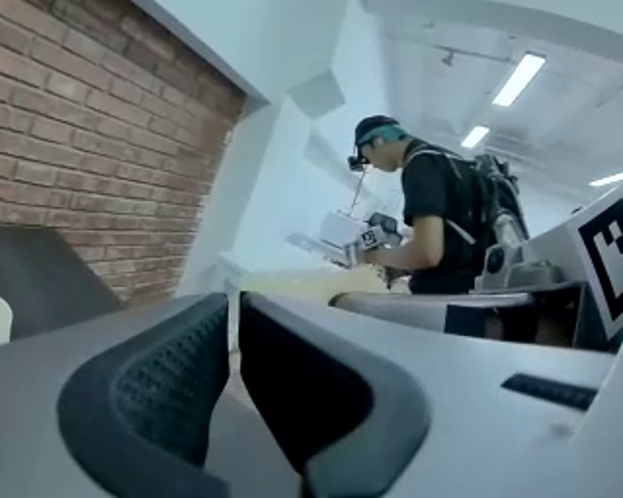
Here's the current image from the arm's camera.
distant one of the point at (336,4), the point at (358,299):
point at (336,4)
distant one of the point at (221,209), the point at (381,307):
point at (221,209)
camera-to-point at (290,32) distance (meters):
1.112
